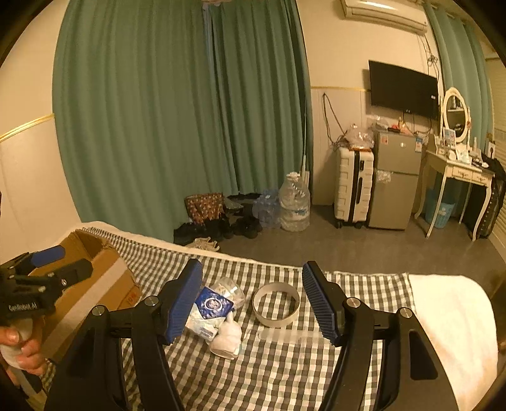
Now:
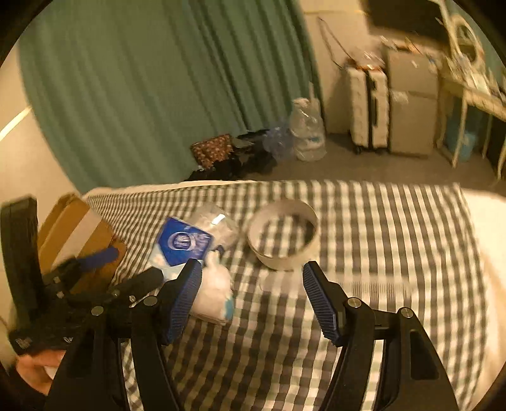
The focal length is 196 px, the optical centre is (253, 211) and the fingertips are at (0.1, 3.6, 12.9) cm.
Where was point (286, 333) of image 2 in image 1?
[275, 365]
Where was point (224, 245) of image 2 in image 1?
[235, 308]
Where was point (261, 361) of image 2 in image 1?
[259, 381]
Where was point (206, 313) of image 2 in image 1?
[226, 349]
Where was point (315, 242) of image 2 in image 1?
[296, 311]
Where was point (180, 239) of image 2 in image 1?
[212, 303]
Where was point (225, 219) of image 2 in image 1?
[238, 290]
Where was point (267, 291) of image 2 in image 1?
[263, 339]
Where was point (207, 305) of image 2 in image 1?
[228, 345]
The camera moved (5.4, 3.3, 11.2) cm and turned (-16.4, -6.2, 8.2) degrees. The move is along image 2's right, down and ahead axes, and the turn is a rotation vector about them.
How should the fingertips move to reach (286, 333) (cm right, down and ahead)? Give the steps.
In image 1: (275, 365)
Lens distortion: too large to triangulate
Estimated depth ≈ 15.3 cm
Right of the camera ≈ 3.1 cm
Down from the camera ≈ 11.2 cm
From the fingertips = (right, down, depth) - fingertips = (3.1, 11.2, 15.3) - (0.1, 3.6, 12.9) = (3.0, 7.6, 2.4) cm
Would the fingertips close on that exact spot? no
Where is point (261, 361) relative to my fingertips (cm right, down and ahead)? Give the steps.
In image 1: (259, 381)
Lens distortion: too large to triangulate
Estimated depth ≈ 13.9 cm
Right of the camera ≈ 0.7 cm
Down from the camera ≈ 13.6 cm
From the fingertips = (right, down, depth) - fingertips = (0.7, 13.6, 13.9) - (0.1, 3.6, 12.9) = (0.6, 10.0, 1.0) cm
Would the fingertips close on that exact spot? no
